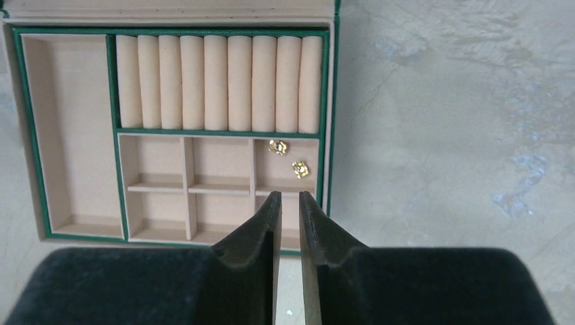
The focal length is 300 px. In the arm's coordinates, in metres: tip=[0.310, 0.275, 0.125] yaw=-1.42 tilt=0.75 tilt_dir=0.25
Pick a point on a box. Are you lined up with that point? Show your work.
Box: pixel (164, 185)
Where the gripper would land if it went straight down: (299, 173)
Error right in the image ~ -0.100 m
Error up in the image ~ -0.009 m
Image right, in the arm's axes = (cos(yaw), sin(yaw)) = (cos(-1.42), sin(-1.42)) = (0.150, -0.989)
Image up, in the arm's axes = (-sin(yaw), cos(yaw)) = (0.989, 0.150)
Move = error right * image right + error up * image up = -0.100 * (0.150, -0.989) + (-0.009) * (0.989, 0.150) = (-0.024, 0.098) m
New position = tip + move = (0.310, 0.275) + (-0.024, 0.098) = (0.286, 0.373) m
Distance to move = sqrt((-0.024)**2 + 0.098**2) = 0.101 m
Lined up (within 0.02 m)? 0.101 >= 0.02, so no
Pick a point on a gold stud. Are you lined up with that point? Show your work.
Gold stud: pixel (300, 167)
Where the gripper would land if it went straight down: (299, 173)
Error right in the image ~ 0.001 m
Error up in the image ~ 0.004 m
Image right, in the arm's axes = (cos(yaw), sin(yaw)) = (cos(-1.42), sin(-1.42)) = (0.150, -0.989)
Image up, in the arm's axes = (-sin(yaw), cos(yaw)) = (0.989, 0.150)
Move = error right * image right + error up * image up = 0.001 * (0.150, -0.989) + 0.004 * (0.989, 0.150) = (0.004, 0.000) m
New position = tip + move = (0.310, 0.275) + (0.004, 0.000) = (0.314, 0.275) m
Distance to move = sqrt(0.004**2 + 0.000**2) = 0.004 m
Lined up (within 0.02 m)? 0.004 < 0.02, so yes
